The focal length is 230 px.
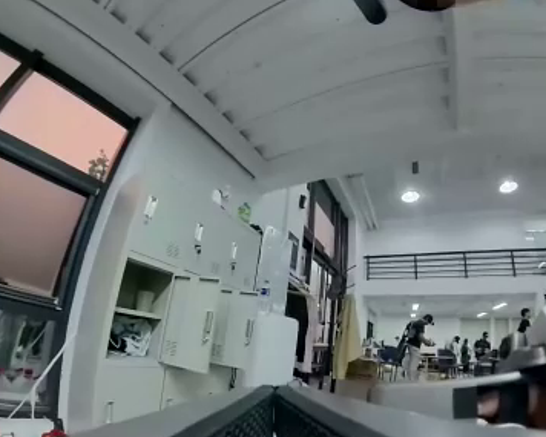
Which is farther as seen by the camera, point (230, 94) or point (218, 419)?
point (230, 94)

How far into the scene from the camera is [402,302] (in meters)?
6.147

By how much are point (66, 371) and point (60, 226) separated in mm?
896

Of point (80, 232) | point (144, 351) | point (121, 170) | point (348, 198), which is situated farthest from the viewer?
point (348, 198)

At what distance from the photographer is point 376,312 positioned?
6.460 meters

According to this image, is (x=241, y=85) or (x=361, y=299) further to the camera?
(x=361, y=299)

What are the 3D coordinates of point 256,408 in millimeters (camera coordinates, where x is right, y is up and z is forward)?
(-7, -82, 79)

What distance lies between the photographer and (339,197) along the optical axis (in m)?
6.123

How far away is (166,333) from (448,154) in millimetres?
2337

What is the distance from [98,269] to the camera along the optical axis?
92.8 centimetres

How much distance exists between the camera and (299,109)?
1952 mm

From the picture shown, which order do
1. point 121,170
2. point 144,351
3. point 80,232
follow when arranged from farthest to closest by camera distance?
point 121,170
point 80,232
point 144,351

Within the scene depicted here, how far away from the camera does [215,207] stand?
1.333 meters

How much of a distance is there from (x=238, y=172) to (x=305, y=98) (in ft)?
3.024

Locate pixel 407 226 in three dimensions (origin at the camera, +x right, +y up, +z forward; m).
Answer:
(4.051, -0.094, 6.600)

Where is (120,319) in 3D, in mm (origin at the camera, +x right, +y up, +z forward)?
(-747, -459, 921)

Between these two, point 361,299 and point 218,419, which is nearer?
point 218,419

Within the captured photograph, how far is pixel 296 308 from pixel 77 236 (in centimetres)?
210.5

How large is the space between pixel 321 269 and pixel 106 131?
14.077 ft

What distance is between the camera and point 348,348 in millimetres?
1975

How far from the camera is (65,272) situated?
1099 millimetres

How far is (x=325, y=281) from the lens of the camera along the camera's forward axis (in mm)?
4813

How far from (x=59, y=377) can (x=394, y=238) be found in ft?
25.160
